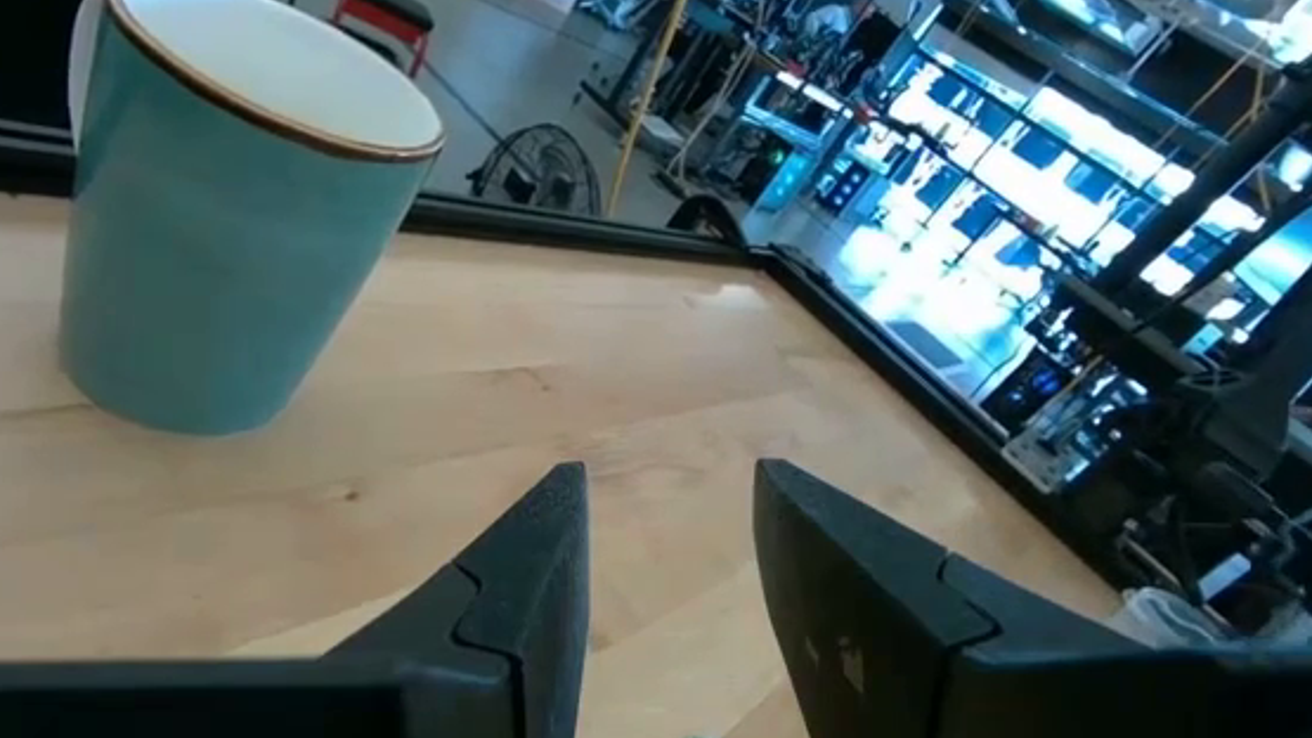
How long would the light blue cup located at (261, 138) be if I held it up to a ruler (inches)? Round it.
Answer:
6
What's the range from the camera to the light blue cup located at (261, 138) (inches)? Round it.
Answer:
8
